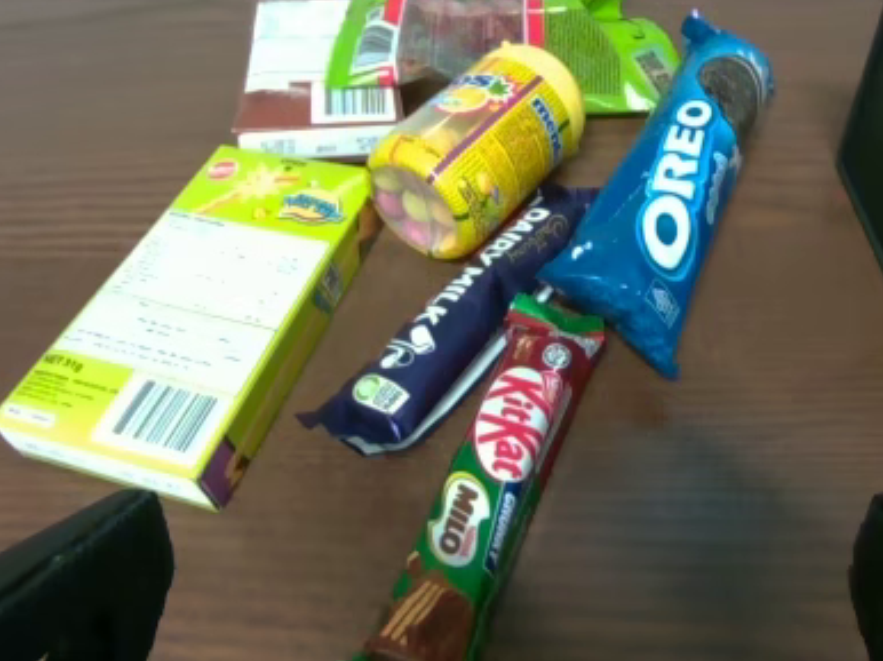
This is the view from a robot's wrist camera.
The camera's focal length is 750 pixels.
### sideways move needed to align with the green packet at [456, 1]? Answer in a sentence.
That's 2.6 cm left.

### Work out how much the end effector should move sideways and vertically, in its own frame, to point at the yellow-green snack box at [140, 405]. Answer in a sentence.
Shift 11.7 cm left and 7.2 cm down.

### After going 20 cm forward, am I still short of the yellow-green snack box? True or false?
False.

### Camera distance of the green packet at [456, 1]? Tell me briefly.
Estimated at 39.5 cm.

